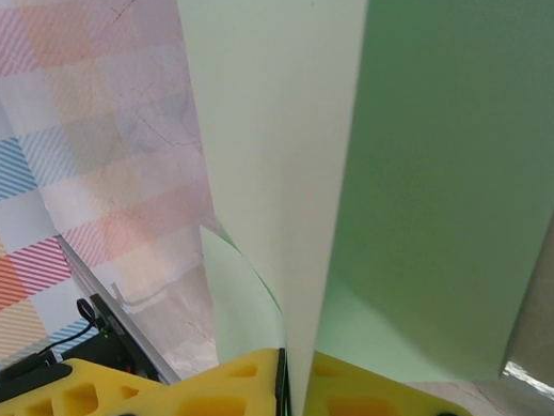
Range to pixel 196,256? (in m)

0.19 meters.

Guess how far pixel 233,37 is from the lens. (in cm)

10 centimeters.

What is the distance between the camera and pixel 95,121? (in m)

0.24 meters.

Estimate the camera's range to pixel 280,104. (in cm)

10 centimeters.

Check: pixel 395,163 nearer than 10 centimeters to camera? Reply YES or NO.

YES.

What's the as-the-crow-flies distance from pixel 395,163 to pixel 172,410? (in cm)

6 centimeters.

